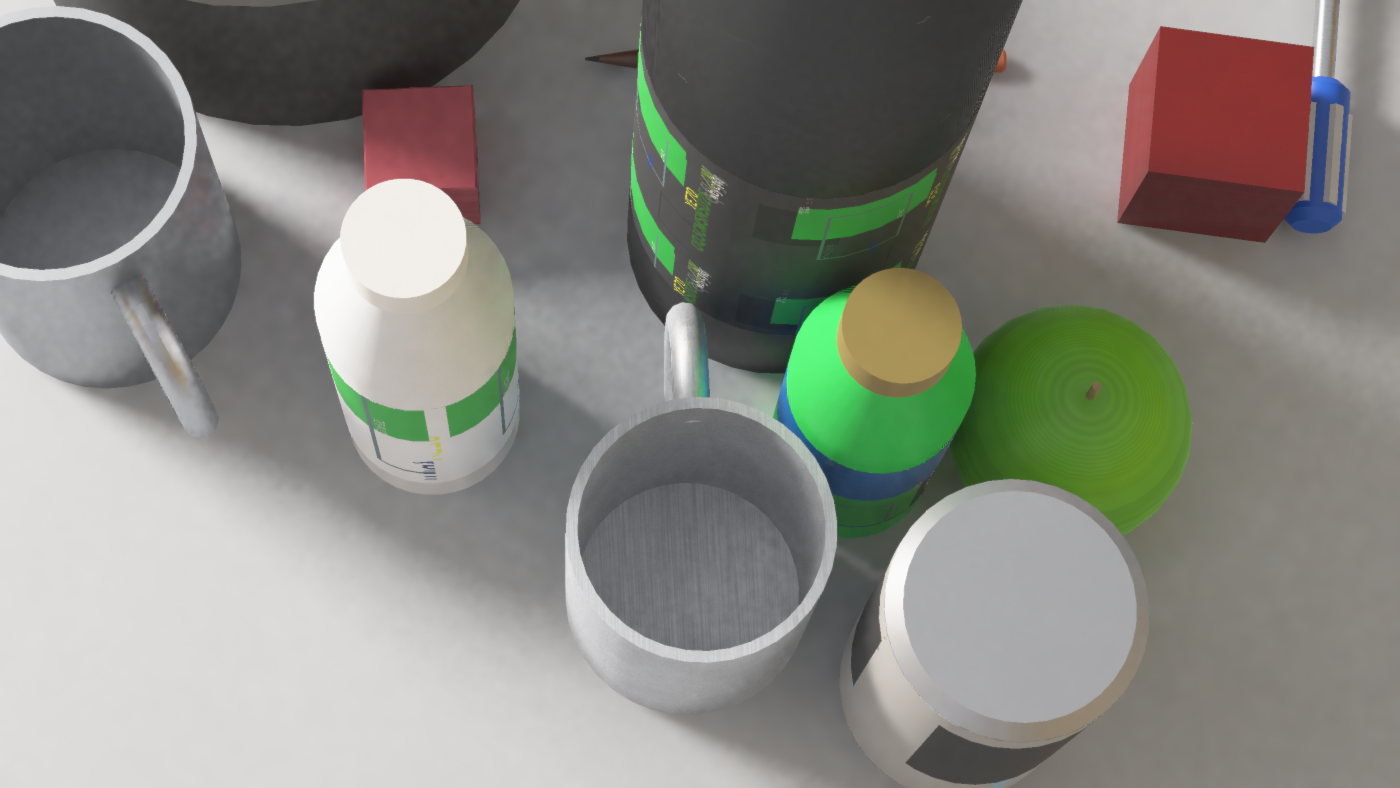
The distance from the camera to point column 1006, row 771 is 0.717 m.
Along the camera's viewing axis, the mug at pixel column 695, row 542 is 0.788 m out.
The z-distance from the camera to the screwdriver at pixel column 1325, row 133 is 0.816 m.
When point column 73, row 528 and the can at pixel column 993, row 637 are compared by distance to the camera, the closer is the can at pixel column 993, row 637.
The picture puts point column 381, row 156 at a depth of 0.785 m.
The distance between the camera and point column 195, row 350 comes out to 0.796 m.
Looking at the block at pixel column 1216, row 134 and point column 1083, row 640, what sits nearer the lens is point column 1083, row 640.
